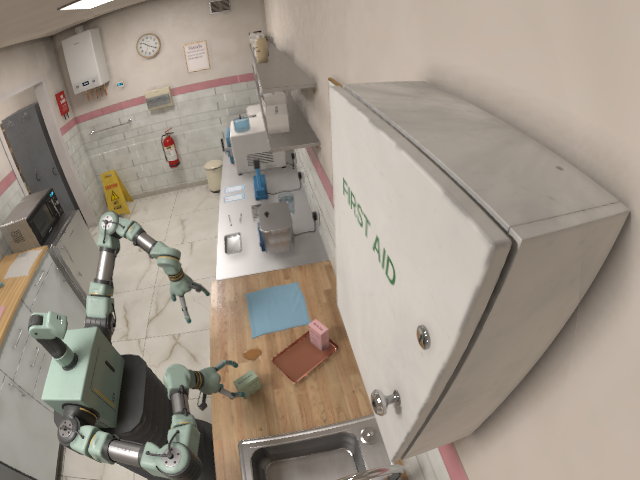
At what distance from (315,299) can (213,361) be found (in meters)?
0.533

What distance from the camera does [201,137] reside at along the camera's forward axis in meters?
3.931

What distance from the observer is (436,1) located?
35.3 centimetres

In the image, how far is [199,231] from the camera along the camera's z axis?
3.502 meters

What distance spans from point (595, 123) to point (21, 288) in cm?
270.8

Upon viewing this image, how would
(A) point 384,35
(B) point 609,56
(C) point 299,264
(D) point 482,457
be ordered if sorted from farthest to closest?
(C) point 299,264
(A) point 384,35
(D) point 482,457
(B) point 609,56

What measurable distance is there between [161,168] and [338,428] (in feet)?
13.324

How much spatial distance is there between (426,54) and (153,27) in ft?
12.791

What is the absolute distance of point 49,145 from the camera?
300.1 cm

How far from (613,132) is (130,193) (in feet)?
16.189

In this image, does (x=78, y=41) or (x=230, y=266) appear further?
(x=78, y=41)

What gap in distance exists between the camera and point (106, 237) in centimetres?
102.6

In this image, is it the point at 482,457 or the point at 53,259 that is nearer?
the point at 482,457

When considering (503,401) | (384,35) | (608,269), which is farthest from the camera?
(384,35)

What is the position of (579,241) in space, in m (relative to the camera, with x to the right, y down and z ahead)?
(0.173, 0.001, 0.175)

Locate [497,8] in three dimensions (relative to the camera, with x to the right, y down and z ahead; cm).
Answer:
(18.7, -24.3, 25.5)

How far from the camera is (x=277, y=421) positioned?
1.053 m

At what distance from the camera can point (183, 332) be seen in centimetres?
245.3

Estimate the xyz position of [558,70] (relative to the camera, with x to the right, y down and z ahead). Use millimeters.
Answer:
(209, -149, 212)

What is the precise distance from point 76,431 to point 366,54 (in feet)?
3.924

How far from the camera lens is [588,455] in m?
0.210

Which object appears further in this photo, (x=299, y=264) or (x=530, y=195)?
(x=299, y=264)

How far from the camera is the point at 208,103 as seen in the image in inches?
145.08
